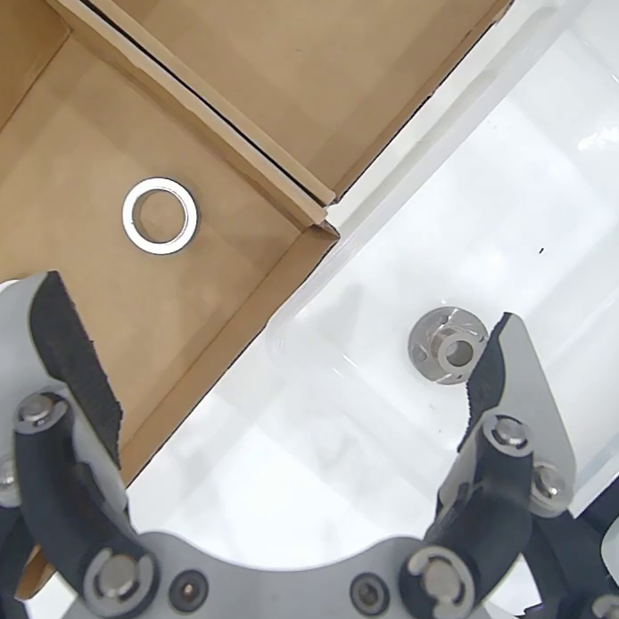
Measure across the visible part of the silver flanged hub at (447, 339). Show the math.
Real size ≈ 5.4 cm
Opposite edges: (426, 378), (464, 310)
Size in the image = √((464 − 426)² + (378 − 310)²) = 78 px
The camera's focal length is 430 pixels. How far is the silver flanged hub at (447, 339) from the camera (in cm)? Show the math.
Distance from the camera = focal length × real size ÷ size in the image = 430 × 5.4 ÷ 78 = 29.8 cm
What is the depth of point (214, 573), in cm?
6.0
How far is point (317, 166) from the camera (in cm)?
28.8
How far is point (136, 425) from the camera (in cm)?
31.3
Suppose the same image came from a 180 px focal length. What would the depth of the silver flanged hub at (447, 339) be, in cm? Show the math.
Distance from the camera = focal length × real size ÷ size in the image = 180 × 5.4 ÷ 78 = 12.5 cm
